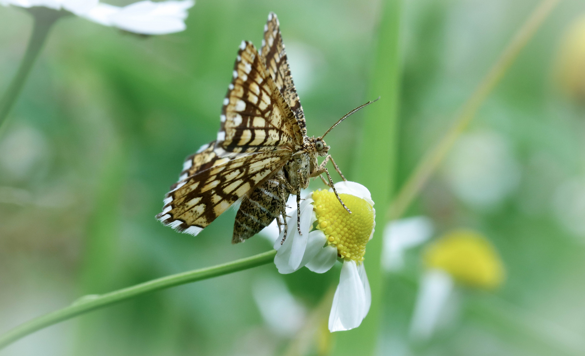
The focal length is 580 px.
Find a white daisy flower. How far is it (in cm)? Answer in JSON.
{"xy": [334, 246], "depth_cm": 5.2}
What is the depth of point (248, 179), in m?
0.055
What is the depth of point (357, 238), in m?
0.052
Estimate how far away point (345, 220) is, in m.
0.053
